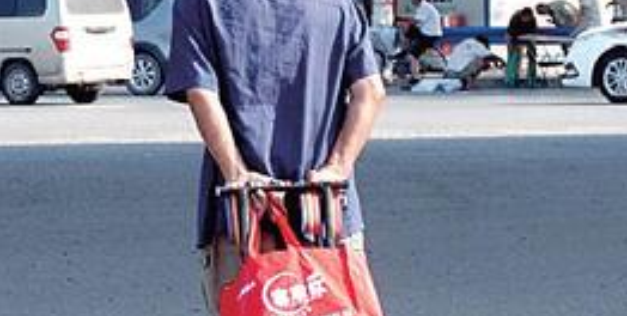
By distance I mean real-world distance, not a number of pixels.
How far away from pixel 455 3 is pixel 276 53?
39.9 m

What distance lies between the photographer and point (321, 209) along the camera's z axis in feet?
27.8

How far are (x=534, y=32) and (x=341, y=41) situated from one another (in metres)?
32.2

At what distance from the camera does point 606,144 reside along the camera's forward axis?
25355 millimetres

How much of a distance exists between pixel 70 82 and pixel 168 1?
3.30 meters

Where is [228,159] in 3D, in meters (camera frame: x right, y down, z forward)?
(-0.23, 0.00, 8.39)

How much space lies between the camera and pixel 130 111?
113 feet

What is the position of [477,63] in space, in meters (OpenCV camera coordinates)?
(2.14, -1.24, 40.86)

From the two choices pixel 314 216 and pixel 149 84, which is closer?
pixel 314 216

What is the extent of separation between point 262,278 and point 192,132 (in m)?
19.9

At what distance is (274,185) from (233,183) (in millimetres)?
110

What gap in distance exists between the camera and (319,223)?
27.7 feet

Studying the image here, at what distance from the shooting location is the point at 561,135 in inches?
1060

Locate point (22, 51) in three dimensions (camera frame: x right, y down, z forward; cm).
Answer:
(-350, -128, 3741)

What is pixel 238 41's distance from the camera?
851 centimetres

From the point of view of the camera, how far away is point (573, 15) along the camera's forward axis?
44.0m

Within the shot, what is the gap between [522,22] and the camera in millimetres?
40548

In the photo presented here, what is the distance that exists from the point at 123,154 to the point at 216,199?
16368 millimetres

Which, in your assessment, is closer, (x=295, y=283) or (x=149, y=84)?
(x=295, y=283)

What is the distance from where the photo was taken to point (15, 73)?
3759 cm
